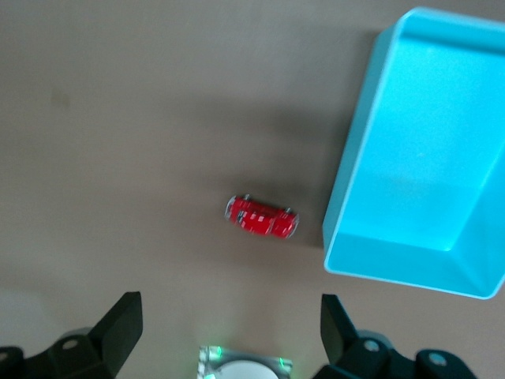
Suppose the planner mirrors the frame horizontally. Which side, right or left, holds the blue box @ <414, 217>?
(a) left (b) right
a
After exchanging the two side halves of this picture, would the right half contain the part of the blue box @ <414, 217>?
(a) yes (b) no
b
